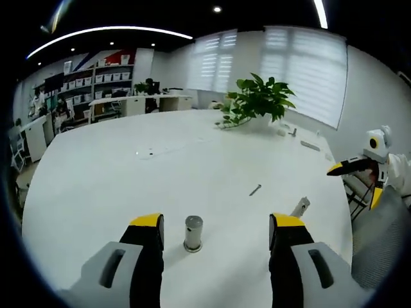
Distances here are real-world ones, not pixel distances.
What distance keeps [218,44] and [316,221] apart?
12.885 ft

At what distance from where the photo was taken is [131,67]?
11.228 ft

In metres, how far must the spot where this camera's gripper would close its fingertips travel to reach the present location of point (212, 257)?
0.089

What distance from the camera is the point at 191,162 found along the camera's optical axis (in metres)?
0.368

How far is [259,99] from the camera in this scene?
68.0 cm

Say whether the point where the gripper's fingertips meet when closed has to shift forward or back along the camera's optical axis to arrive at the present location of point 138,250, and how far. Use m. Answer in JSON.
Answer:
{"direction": "back", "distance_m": 0.064}

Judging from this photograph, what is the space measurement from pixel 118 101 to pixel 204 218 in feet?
14.852

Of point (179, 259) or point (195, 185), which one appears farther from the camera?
point (195, 185)

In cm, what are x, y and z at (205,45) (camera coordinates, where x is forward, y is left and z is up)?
(293.0, 24.0, 320.3)

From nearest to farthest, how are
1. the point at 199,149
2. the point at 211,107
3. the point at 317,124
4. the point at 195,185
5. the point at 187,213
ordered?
the point at 187,213
the point at 195,185
the point at 199,149
the point at 211,107
the point at 317,124

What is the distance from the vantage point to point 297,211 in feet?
0.607

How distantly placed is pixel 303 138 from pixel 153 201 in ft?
3.674

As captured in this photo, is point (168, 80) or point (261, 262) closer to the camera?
point (261, 262)

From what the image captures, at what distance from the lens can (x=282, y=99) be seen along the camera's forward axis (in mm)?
645

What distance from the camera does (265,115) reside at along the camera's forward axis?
2.359ft

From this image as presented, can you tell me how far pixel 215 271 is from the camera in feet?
0.429

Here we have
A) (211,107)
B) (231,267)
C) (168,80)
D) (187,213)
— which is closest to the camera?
(231,267)

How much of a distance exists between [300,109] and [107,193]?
2.549 meters

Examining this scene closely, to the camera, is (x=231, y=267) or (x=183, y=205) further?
(x=183, y=205)

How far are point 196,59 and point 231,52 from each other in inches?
50.62

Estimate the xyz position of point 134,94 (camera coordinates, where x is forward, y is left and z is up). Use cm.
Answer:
(265.9, 195.4, 153.7)

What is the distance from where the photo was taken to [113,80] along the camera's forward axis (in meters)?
3.185

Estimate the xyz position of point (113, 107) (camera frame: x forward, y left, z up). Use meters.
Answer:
(3.081, 3.062, 1.512)

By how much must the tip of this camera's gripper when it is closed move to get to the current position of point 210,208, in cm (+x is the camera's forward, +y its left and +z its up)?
(11.9, 0.9, -3.7)

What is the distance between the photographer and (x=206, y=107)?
162.8 cm

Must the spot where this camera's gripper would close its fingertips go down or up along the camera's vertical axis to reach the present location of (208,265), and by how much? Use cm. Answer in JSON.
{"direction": "down", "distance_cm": 8.7}

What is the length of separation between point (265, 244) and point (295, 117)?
2.395 m
